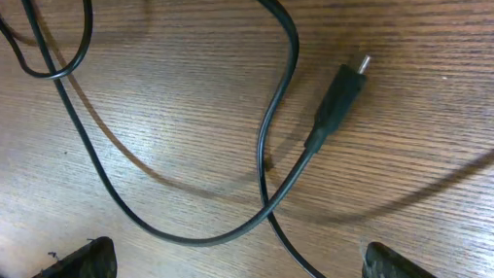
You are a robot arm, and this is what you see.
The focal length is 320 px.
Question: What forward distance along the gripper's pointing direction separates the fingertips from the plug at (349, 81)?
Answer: 4.3 cm

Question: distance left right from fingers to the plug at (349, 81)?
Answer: right by 3.9 cm

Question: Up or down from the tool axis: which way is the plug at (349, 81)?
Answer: up

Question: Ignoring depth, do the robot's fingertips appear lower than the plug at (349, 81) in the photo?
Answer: yes

